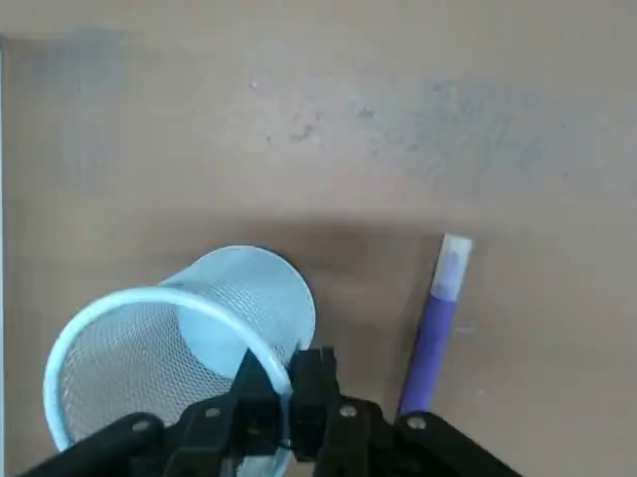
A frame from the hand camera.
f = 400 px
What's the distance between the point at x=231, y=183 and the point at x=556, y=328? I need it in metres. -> It comes to 0.207 metres.
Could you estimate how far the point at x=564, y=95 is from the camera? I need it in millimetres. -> It's about 214 millimetres away.
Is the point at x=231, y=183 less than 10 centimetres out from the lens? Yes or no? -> No
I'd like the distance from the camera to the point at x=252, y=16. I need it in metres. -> That's 0.211 metres.
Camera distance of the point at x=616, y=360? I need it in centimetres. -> 23.5 centimetres.
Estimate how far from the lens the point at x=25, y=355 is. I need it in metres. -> Approximately 0.239 metres.
